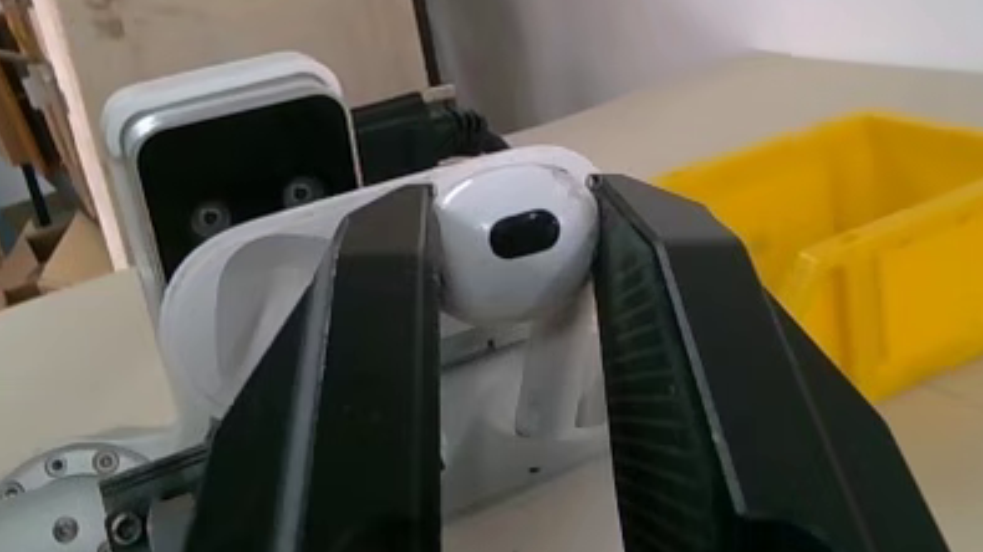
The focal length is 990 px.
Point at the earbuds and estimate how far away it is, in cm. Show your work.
Pixel: (516, 242)
Edge pixels: (513, 165), (522, 321)
Apparent span = sqrt((522 - 513)^2 + (321 - 165)^2) = 156 px
Real span ≈ 1.5 cm
Distance = focal length * real span / apparent span = 990 * 1.5 / 156 = 9.5 cm
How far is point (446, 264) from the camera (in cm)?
9.4
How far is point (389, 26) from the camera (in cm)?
120.6
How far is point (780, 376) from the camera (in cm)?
6.6
